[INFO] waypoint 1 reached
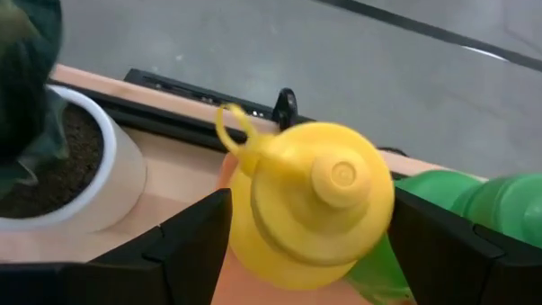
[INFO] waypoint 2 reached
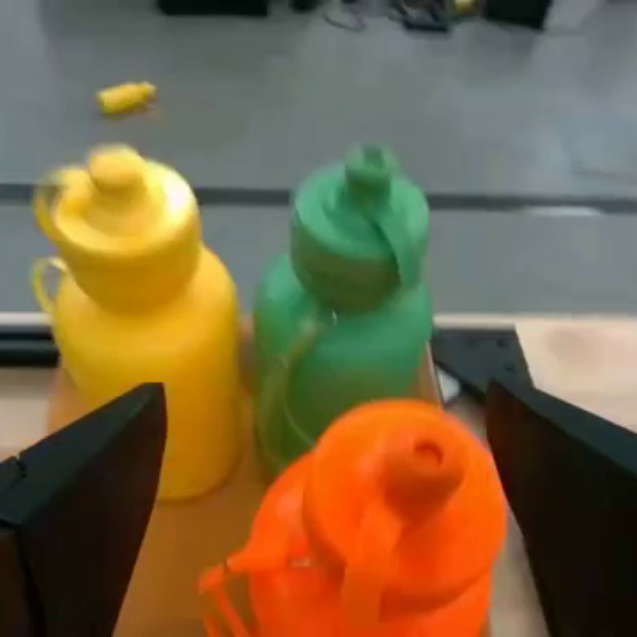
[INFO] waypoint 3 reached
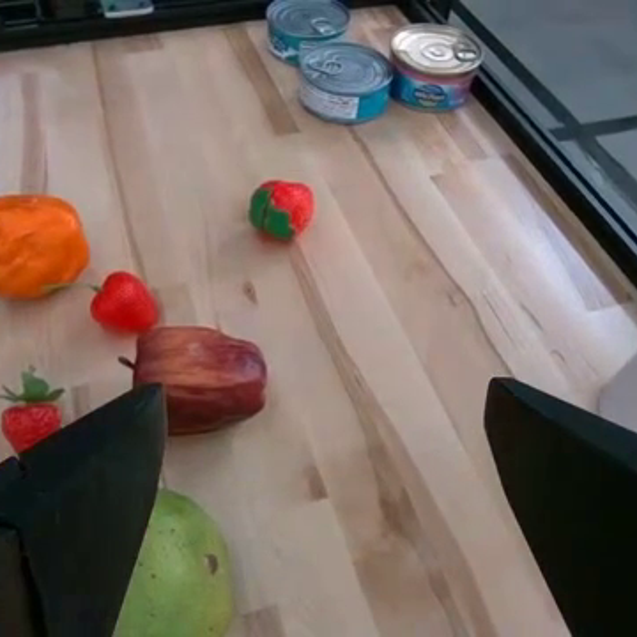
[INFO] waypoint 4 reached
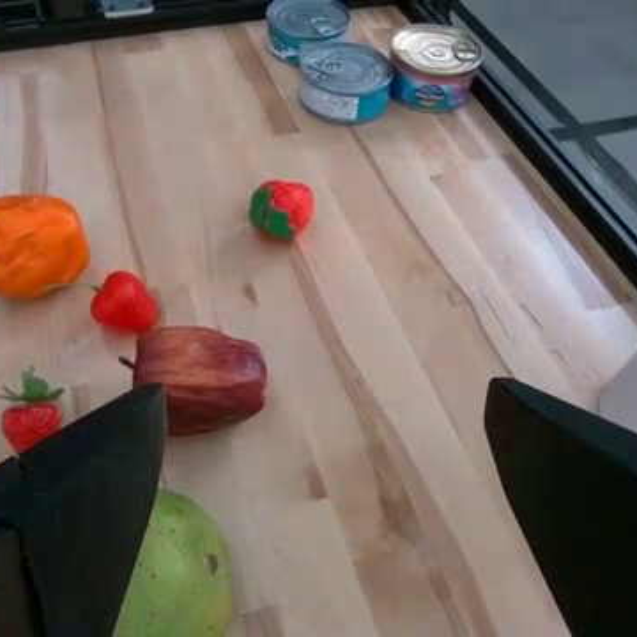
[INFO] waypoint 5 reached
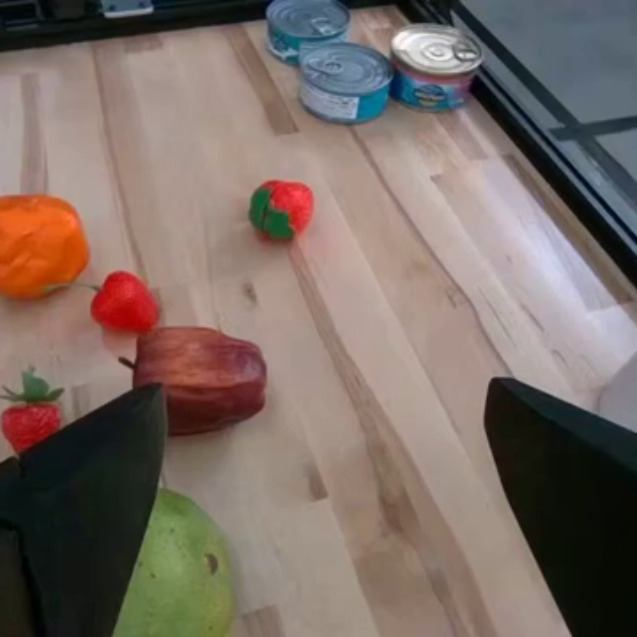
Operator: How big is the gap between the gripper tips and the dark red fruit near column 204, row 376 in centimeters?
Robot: ~20.5 cm.
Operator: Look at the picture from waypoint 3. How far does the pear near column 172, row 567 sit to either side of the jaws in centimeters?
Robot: Left 5.8 cm.
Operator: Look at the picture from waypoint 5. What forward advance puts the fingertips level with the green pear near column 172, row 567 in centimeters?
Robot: ~9.1 cm.
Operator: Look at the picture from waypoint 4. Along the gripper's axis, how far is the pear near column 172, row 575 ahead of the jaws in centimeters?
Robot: ~8.7 cm.
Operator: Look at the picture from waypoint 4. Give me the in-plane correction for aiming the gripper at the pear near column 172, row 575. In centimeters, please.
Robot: Left 5.7 cm and down 12.8 cm.
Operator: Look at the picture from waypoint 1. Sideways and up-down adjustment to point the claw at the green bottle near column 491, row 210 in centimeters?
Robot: Right 6.4 cm and down 0.0 cm.
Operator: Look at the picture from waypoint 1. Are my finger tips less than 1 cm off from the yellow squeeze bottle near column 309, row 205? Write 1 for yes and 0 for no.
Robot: 0
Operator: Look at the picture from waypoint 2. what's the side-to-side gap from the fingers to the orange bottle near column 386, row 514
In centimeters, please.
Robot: Right 1.1 cm.
